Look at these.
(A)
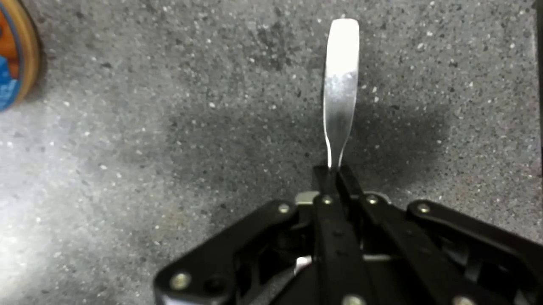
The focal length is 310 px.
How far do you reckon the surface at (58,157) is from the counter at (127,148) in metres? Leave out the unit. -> 0.042
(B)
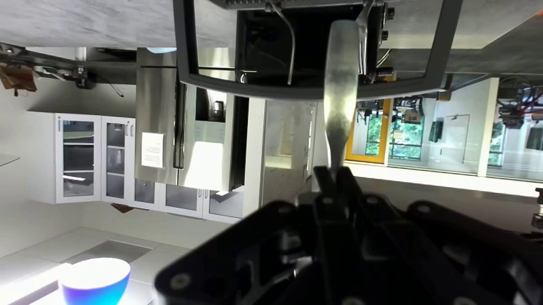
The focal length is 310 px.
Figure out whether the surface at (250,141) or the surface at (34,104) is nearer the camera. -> surface at (250,141)
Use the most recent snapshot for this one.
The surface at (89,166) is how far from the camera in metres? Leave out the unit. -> 3.328
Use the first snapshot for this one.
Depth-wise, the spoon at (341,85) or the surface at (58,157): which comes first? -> spoon at (341,85)
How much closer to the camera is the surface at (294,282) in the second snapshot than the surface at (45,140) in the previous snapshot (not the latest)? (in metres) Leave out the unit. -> 0.087
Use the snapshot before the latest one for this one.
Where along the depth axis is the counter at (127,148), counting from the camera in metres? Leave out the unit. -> 0.175
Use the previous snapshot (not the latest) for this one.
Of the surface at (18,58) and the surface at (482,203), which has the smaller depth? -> surface at (18,58)
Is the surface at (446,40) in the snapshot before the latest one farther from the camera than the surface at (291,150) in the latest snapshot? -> nope
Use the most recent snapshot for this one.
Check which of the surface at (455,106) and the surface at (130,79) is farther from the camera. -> surface at (455,106)
